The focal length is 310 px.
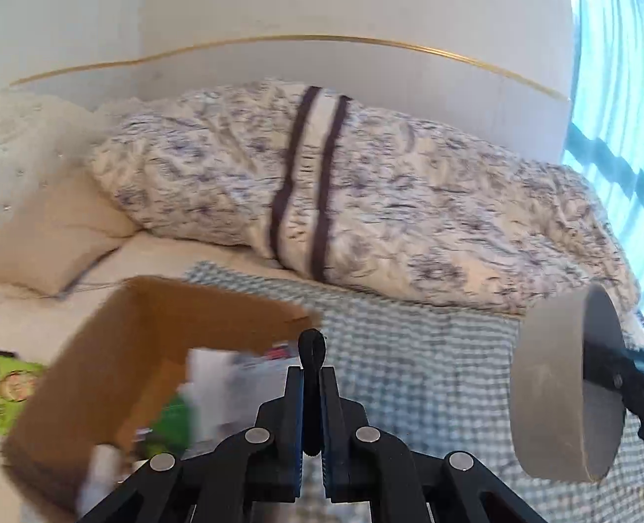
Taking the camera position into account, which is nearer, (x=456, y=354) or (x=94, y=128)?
(x=456, y=354)

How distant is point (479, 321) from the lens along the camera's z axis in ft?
1.623

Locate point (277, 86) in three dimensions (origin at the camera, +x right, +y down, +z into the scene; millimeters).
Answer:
(-119, -502, 762)

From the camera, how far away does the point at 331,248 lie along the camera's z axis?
1.766 ft

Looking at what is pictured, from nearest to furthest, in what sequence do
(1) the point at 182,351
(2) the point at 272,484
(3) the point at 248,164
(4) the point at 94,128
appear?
(2) the point at 272,484
(1) the point at 182,351
(3) the point at 248,164
(4) the point at 94,128

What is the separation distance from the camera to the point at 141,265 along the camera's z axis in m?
0.592

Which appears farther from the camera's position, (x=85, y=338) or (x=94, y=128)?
(x=94, y=128)

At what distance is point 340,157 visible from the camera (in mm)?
733

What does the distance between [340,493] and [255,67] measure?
140.9 centimetres

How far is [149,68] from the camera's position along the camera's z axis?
1.126m

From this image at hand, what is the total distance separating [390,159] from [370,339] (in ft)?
1.614

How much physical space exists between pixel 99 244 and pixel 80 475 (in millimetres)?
558

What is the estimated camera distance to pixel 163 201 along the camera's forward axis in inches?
23.95

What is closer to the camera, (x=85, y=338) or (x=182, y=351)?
(x=85, y=338)

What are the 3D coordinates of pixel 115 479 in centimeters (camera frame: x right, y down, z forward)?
(-20.1, 20.5, 18.7)

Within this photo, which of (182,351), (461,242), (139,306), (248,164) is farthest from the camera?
(248,164)

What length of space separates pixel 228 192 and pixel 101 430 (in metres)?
0.466

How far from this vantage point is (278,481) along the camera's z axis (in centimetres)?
5.7

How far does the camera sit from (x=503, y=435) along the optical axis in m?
0.308

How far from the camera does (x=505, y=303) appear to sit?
0.508m

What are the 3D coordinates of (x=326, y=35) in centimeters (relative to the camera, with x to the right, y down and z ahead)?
(3.0, -93.3, 100.1)

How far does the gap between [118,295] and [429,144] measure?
0.798 meters

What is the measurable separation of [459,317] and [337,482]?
507 millimetres
